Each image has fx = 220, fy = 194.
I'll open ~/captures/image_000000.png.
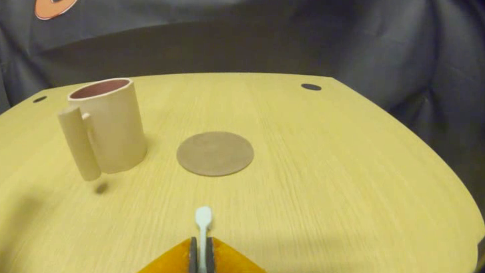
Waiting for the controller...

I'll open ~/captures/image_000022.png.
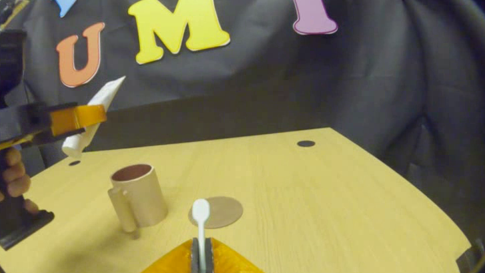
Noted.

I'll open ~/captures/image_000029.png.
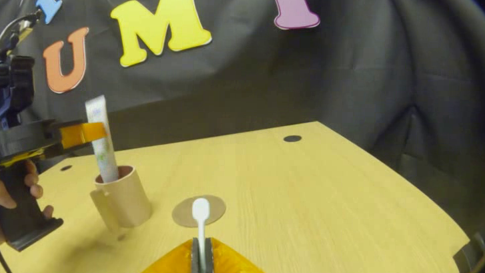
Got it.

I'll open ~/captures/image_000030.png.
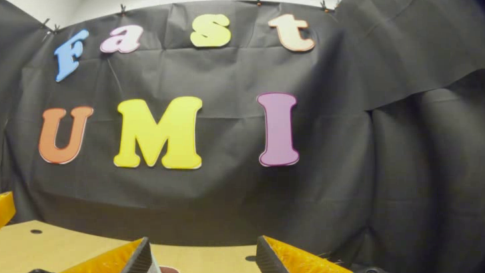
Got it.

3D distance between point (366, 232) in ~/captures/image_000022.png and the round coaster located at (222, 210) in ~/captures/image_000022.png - 9.2 in.
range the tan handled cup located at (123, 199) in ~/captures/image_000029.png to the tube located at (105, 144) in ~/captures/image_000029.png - 3.9 in.
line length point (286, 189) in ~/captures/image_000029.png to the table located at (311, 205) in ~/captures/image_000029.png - 2.6 in.
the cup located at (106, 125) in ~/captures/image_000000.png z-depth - 7.1 in.
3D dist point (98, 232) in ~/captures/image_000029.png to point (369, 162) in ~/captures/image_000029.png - 21.5 in.
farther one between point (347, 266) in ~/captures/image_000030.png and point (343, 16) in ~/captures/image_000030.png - Point (343, 16) in ~/captures/image_000030.png.
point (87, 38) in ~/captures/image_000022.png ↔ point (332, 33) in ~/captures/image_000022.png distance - 38.9 in.
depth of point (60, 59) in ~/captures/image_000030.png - 34.6 in.
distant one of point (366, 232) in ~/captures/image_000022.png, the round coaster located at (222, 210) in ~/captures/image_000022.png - The round coaster located at (222, 210) in ~/captures/image_000022.png.
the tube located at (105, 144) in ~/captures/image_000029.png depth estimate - 10.5 in.
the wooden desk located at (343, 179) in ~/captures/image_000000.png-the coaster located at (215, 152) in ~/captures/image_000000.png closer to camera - The wooden desk.
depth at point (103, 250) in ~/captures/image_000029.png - 9.1 in.
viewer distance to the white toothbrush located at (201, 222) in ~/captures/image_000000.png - 6.2 in.
